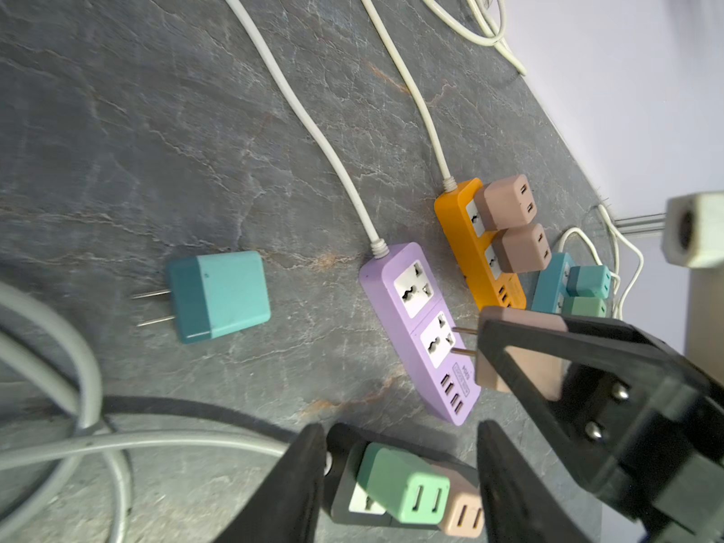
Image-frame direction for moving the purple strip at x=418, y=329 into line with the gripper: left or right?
Left
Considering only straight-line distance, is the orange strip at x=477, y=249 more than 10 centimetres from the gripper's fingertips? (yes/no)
Yes
